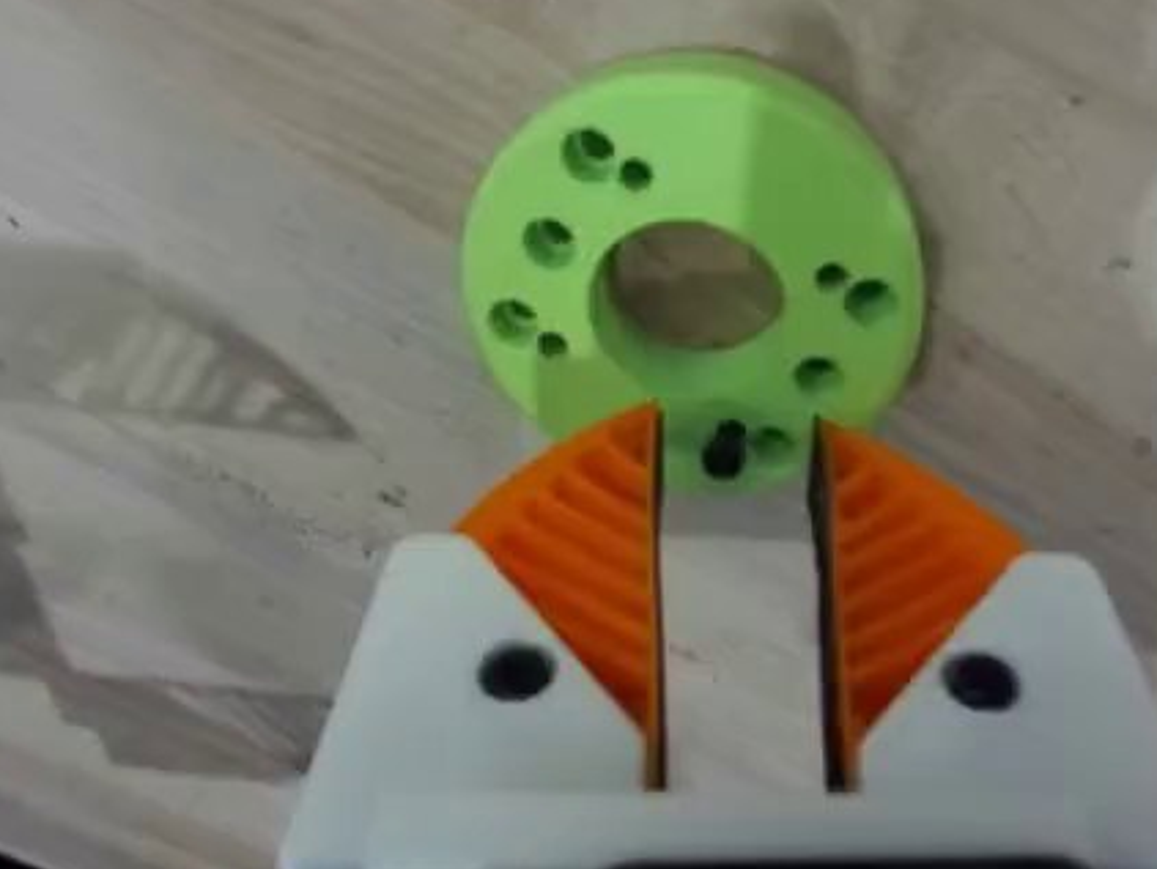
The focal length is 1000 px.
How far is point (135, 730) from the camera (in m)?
0.308
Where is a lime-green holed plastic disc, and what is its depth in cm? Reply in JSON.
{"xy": [692, 138], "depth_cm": 18.7}
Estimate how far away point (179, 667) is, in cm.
29.0
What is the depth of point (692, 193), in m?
0.191
